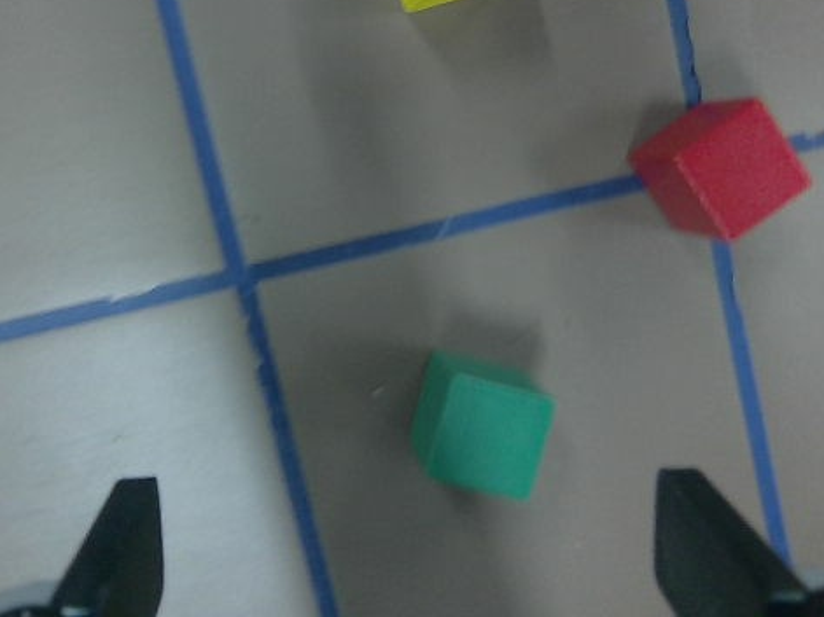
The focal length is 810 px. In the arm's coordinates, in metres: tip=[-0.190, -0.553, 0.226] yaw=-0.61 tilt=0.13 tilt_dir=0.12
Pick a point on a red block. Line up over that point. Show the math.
Red block: pixel (721, 170)
Spot straight below the gripper: (321, 304)
Error right in the image ≈ 0.176 m
Error up in the image ≈ 0.063 m
Image right, in the arm's axes = (cos(yaw), sin(yaw)) = (cos(-0.61), sin(-0.61)) = (0.820, -0.573)
Image up, in the arm's axes = (-sin(yaw), cos(yaw)) = (0.573, 0.820)
Move = error right · image right + error up · image up = 0.176 · (0.820, -0.573) + 0.063 · (0.573, 0.820) = (0.180, -0.049) m
New position = tip + move = (-0.190, -0.553) + (0.180, -0.049) = (-0.010, -0.602) m
Length of the move = √(0.180² + (-0.049)²) = 0.187 m
Already lined up (within 0.02 m)? 0.187 ≥ 0.02, so no
